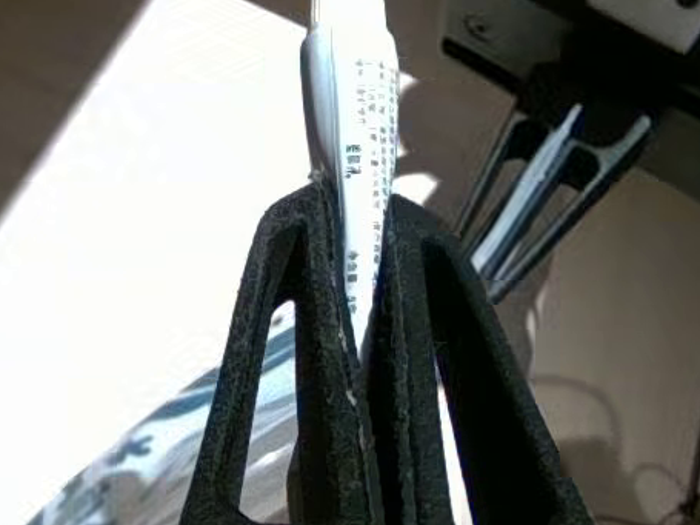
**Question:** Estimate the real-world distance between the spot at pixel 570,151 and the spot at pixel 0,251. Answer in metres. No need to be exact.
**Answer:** 0.20 metres.

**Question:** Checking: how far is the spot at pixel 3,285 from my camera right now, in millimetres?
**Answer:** 341 millimetres.

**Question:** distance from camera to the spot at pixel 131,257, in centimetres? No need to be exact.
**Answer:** 36 centimetres.

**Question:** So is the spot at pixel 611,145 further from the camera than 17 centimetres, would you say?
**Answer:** Yes.

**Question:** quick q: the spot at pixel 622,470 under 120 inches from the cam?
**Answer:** Yes.

